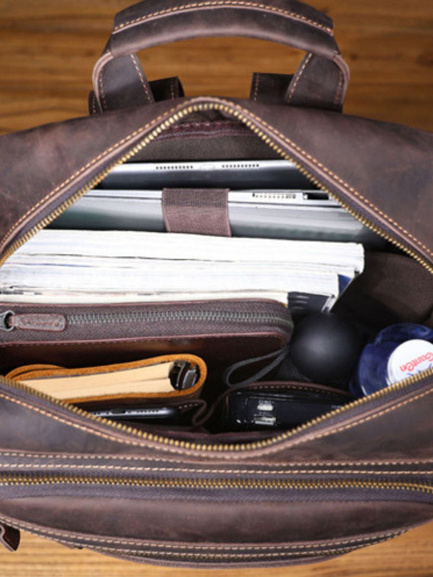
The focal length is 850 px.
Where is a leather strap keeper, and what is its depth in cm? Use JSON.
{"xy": [196, 211], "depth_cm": 50.6}
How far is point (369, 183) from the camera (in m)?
0.47
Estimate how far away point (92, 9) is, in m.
0.73
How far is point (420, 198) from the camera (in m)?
0.47
